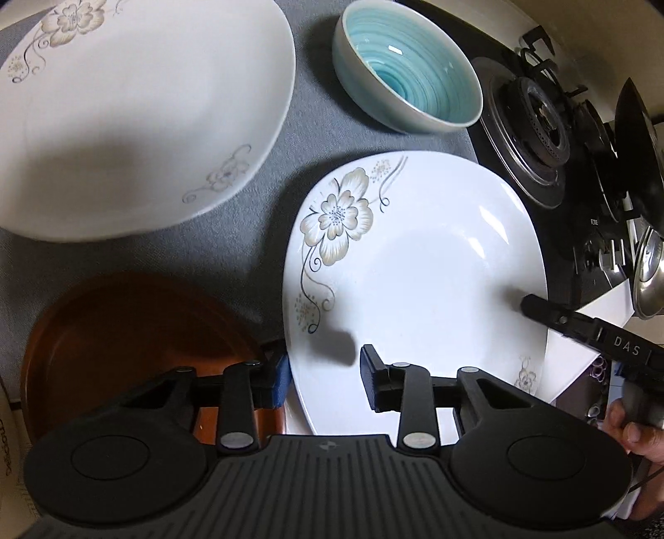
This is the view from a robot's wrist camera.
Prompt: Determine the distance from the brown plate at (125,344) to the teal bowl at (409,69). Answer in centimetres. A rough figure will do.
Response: About 27 centimeters

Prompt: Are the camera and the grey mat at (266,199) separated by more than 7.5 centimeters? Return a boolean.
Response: True

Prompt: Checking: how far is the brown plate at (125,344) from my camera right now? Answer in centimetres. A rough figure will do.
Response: About 12 centimeters

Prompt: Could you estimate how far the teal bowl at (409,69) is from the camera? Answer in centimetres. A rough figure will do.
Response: About 20 centimeters

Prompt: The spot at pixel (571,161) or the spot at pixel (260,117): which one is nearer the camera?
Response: The spot at pixel (260,117)

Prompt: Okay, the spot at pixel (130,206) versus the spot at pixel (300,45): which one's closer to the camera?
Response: The spot at pixel (130,206)

